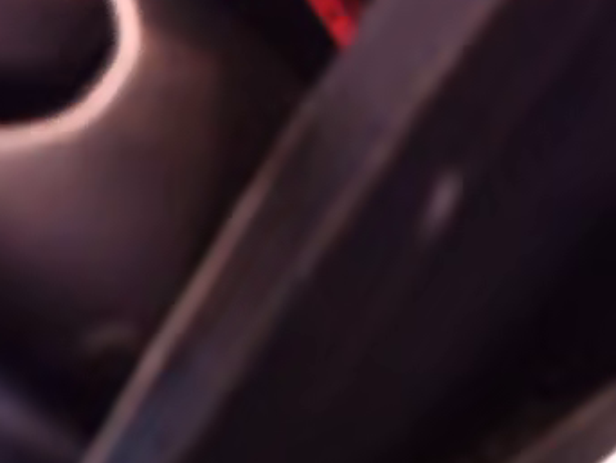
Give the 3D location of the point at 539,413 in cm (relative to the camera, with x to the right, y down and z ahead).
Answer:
(1.5, 1.2, 5.2)

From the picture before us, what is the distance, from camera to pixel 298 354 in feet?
0.147

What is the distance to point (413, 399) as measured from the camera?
48 millimetres

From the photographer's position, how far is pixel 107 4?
6.6 cm

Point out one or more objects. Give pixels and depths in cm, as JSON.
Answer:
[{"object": "black bar", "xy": [371, 323], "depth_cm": 4.5}]

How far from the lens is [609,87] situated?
1.89 inches

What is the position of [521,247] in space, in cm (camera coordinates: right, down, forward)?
(1.3, 0.1, 4.9)

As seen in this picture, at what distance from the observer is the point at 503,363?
51 mm

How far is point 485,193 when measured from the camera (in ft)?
0.152

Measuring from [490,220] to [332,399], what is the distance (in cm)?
1.4

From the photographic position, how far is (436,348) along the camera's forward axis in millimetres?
48

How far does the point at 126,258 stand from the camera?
0.184 feet

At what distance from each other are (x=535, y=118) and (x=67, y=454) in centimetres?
3.8
